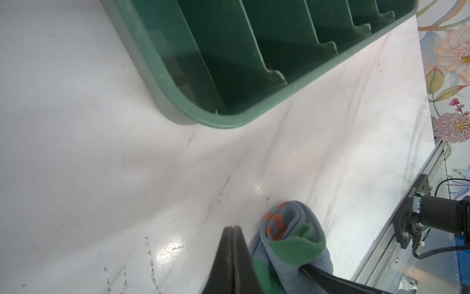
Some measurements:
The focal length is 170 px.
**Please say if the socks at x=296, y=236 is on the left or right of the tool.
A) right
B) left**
A) right

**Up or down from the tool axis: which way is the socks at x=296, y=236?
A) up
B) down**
B) down

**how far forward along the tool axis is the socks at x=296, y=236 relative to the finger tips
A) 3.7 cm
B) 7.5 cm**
A) 3.7 cm

